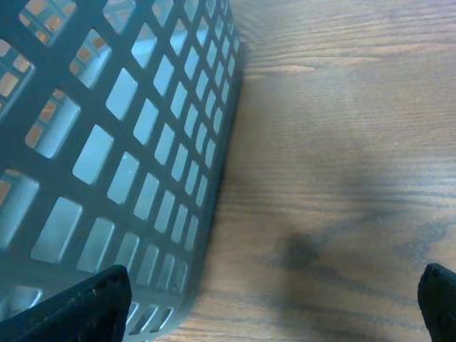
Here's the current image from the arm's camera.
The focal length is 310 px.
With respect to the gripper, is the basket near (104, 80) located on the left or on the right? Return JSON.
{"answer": "left"}
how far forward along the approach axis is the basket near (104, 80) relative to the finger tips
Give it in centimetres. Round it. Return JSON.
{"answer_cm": 7}
